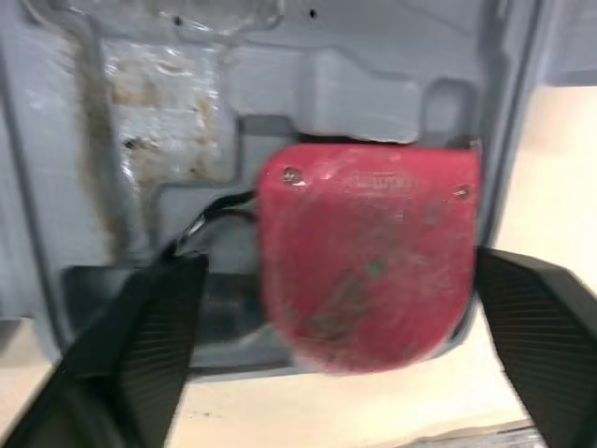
Relative to the camera, the red tape measure at (368, 253) sits at a depth of 86 mm.
The point at (151, 171) sits 94 mm from the camera.
Looking through the camera, the point at (333, 431) is about 147 mm away.
The image puts the point at (34, 23) at a depth of 73 mm.
Relative to the camera, the point at (374, 66) sits at a depth of 94 mm.
Seen from the camera, the point at (428, 270) lies at a depth of 89 mm.
The scene depth at the point at (200, 271) is 90 mm.
